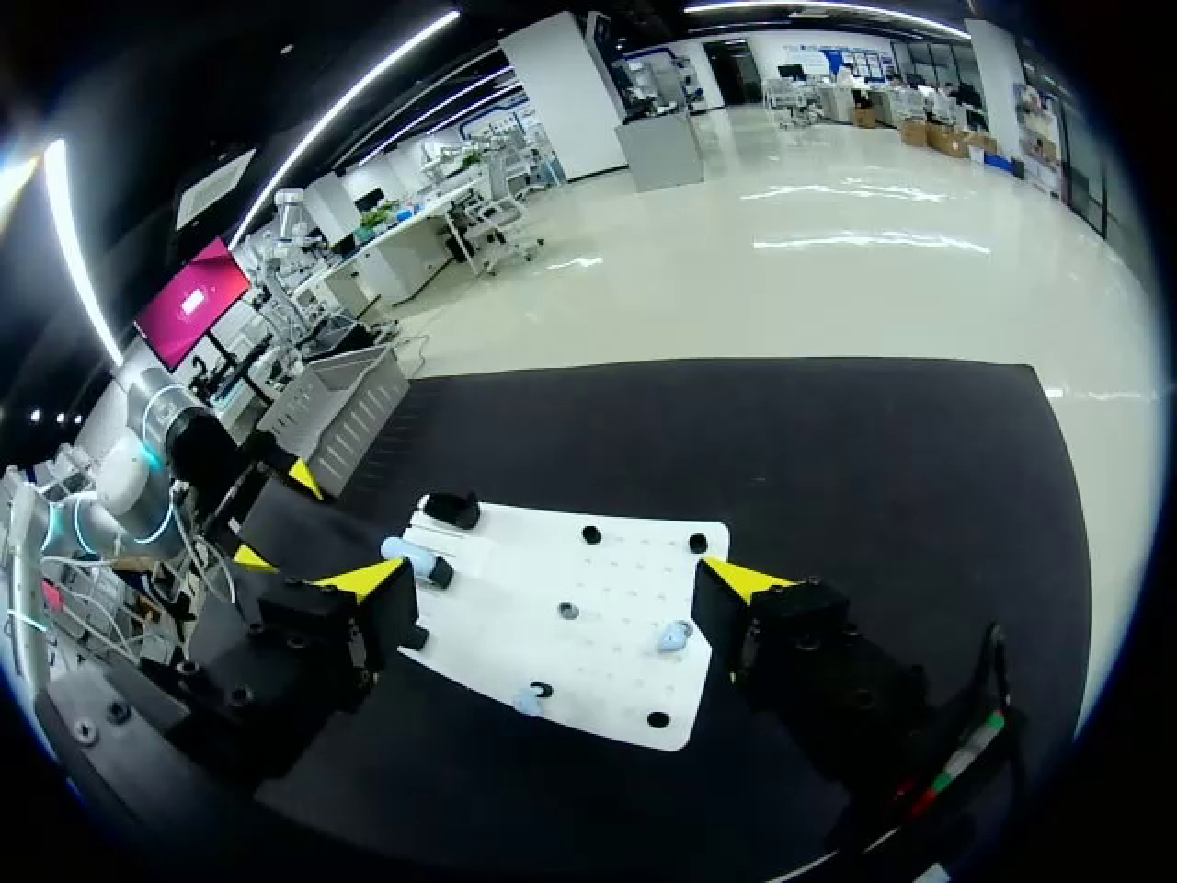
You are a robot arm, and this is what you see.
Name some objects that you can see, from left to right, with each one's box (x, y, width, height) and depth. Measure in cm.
- gray plastic basket: [257, 346, 151, 151], 66.0 cm
- white desk: [291, 180, 187, 118], 266.3 cm
- white pegboard: [401, 502, 329, 249], 25.3 cm
- black plastic part: [421, 491, 59, 39], 32.1 cm
- white office chair: [465, 155, 79, 121], 289.3 cm
- light blue plastic part: [511, 686, 32, 31], 19.0 cm
- light blue plastic part: [658, 620, 35, 33], 20.3 cm

